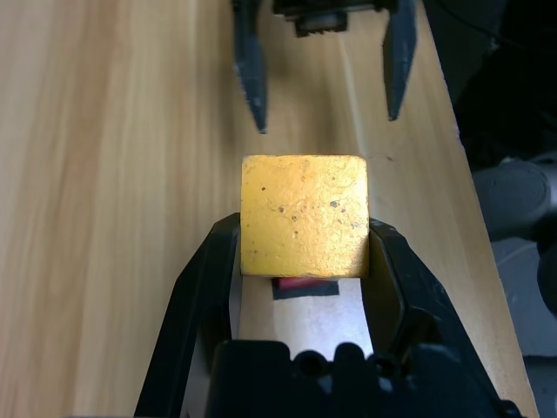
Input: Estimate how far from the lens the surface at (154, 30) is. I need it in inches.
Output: 14 in
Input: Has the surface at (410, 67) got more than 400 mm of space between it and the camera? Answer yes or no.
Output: no
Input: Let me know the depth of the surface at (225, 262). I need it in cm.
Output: 9 cm
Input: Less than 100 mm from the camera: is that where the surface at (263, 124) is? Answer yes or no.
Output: no
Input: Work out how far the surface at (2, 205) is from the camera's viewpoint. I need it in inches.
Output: 11 in
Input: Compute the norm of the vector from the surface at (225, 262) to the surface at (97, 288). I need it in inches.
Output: 8 in
